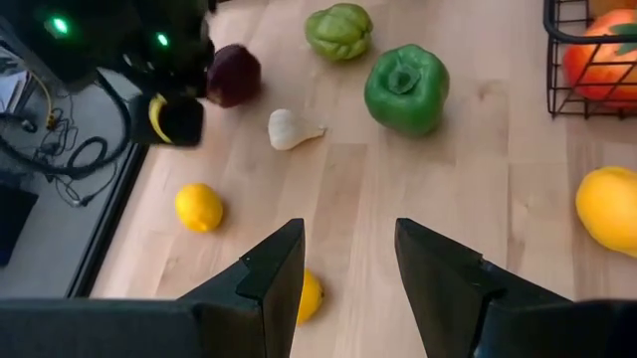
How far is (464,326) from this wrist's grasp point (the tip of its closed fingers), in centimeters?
4.8

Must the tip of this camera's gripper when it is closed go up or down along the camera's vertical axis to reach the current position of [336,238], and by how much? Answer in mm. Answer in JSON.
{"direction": "down", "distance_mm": 39}

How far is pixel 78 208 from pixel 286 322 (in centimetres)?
232.3

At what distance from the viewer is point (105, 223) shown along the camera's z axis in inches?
17.64

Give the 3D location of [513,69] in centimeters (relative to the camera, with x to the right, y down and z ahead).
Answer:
(20.5, -12.1, 34.1)

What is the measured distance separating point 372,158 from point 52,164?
262.3 centimetres

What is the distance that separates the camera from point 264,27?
1.687 feet

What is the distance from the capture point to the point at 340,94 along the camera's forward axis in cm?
40.9

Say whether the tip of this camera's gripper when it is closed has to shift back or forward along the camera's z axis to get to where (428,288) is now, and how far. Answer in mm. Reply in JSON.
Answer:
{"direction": "back", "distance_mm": 26}

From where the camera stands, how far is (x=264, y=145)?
1.384 feet

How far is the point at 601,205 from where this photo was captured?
234 millimetres

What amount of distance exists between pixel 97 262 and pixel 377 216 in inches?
15.35

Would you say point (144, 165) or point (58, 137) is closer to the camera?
point (144, 165)

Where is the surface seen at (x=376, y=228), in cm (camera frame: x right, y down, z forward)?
(5.6, 4.7, 32.9)

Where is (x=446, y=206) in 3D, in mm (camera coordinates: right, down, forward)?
(121, 23, 312)

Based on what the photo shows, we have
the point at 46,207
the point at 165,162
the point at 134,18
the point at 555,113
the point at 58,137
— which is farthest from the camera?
the point at 58,137

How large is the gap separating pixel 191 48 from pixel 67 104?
9.314 ft

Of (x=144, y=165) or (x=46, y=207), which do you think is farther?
(x=46, y=207)

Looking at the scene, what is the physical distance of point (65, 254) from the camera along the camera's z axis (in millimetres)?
1786

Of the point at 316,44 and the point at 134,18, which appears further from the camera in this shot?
the point at 316,44

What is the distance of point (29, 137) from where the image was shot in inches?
94.02

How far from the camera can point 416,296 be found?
9.2cm

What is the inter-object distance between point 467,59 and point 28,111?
3238 millimetres

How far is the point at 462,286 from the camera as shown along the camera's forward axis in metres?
0.07

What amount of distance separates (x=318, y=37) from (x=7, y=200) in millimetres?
2490

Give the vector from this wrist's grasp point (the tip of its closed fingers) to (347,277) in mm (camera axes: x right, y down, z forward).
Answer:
(16, 76, 210)

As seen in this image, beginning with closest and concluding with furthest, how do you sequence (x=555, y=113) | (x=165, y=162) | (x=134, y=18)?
(x=134, y=18) → (x=555, y=113) → (x=165, y=162)
